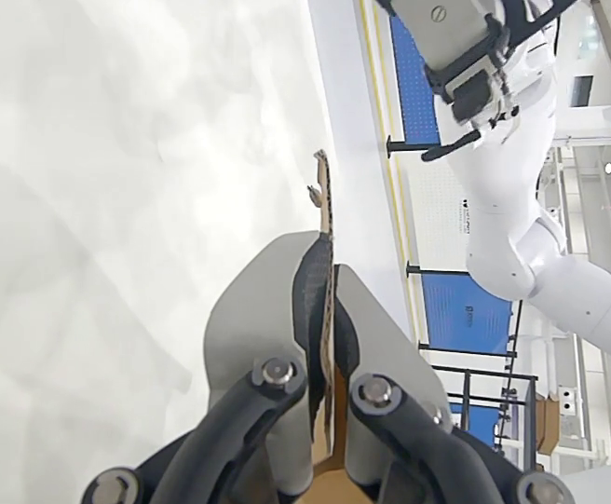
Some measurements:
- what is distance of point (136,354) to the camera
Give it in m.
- 0.30 m
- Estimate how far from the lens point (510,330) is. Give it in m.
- 3.82 m
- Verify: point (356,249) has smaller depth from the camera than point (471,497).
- No
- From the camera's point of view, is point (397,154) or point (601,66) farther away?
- Point (601,66)
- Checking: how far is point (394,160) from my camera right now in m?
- 3.77 m
